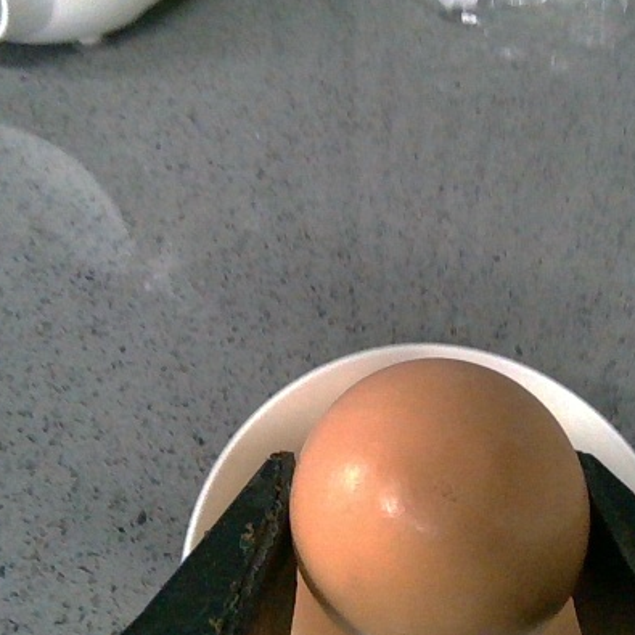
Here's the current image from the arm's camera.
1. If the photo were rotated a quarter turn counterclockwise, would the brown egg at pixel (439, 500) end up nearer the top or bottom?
top
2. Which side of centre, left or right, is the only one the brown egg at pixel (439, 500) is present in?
right
